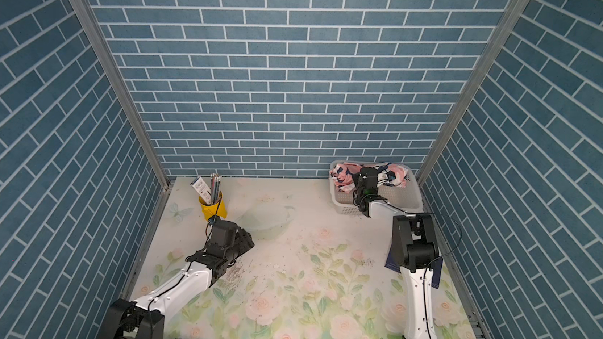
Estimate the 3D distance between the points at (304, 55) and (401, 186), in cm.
64.2
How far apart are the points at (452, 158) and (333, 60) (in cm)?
60.4
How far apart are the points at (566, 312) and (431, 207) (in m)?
0.620
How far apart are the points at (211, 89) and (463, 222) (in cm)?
102.5
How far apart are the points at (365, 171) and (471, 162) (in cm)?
38.4
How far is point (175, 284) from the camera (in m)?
0.526
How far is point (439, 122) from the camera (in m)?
1.039
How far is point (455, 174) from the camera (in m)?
1.028
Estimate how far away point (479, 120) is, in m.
0.901
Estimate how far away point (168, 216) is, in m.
1.108
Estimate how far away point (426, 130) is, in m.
1.059
